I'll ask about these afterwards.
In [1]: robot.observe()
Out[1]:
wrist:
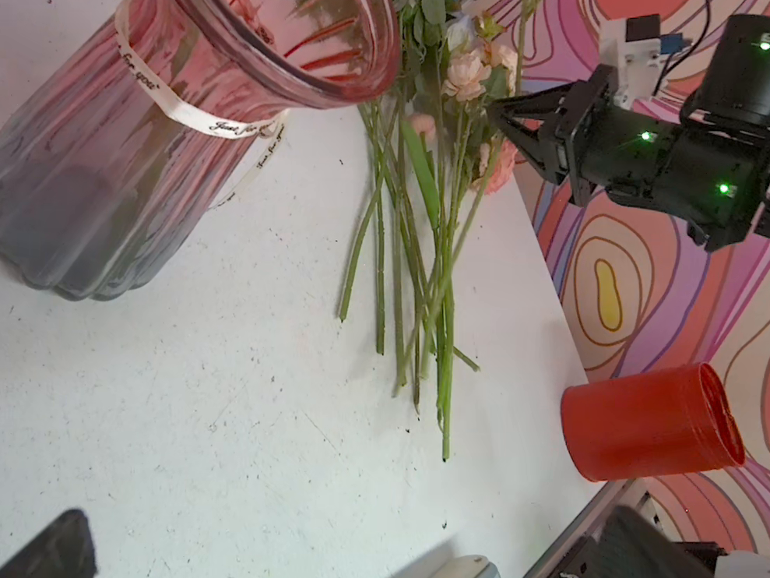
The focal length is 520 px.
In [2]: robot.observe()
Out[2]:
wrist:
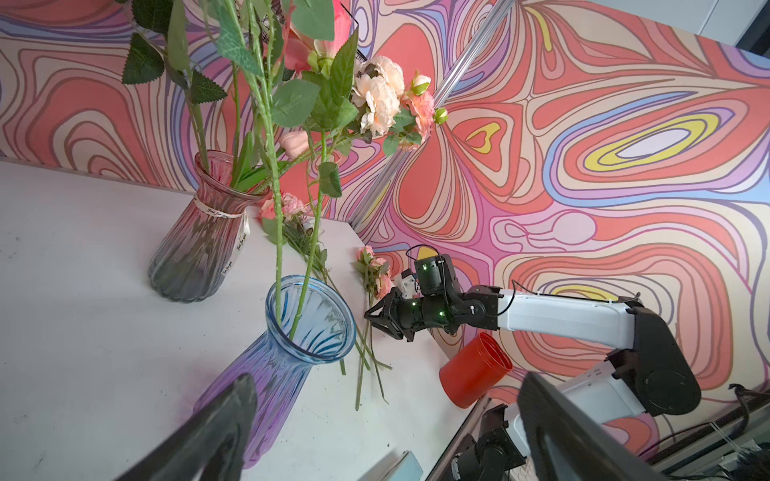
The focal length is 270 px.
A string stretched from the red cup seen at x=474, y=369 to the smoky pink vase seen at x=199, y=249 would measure twenty-four inches.
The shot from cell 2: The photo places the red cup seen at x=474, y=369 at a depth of twenty-five inches.
